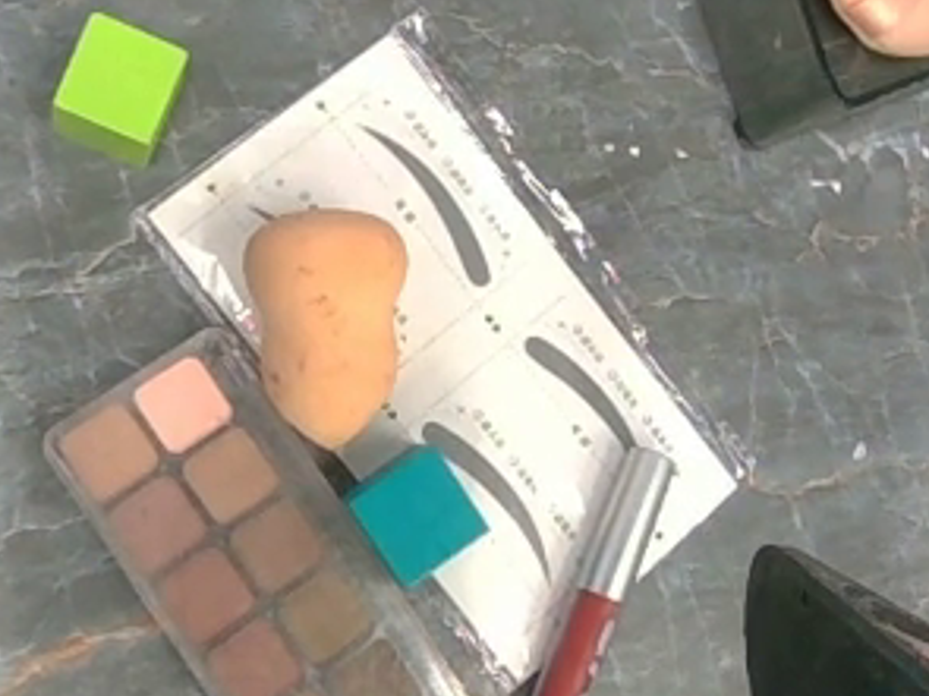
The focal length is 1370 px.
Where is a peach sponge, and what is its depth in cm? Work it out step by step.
Location: (322, 310)
Edge pixels: (325, 209), (325, 451)
Apparent size = 451 − 209 = 242 px
True size ≈ 5.7 cm
Depth = focal length × true size / apparent size = 1370 × 5.7 / 242 = 32.3 cm
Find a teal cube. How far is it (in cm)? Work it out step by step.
Location: (414, 511)
Edge pixels: (386, 467), (448, 562)
Apparent size = √((448 − 386)² + (562 − 467)²) = 113 px
True size ≈ 2.7 cm
Depth = focal length × true size / apparent size = 1370 × 2.7 / 113 = 32.7 cm
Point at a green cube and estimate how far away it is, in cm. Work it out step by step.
Location: (118, 83)
Edge pixels: (64, 67), (172, 111)
Apparent size = √((172 − 64)² + (111 − 67)²) = 117 px
True size ≈ 2.7 cm
Depth = focal length × true size / apparent size = 1370 × 2.7 / 117 = 31.6 cm
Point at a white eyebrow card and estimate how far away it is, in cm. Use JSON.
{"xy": [489, 363], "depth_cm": 35.3}
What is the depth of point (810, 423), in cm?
37.3
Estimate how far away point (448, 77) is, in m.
0.36
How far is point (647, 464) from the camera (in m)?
0.35
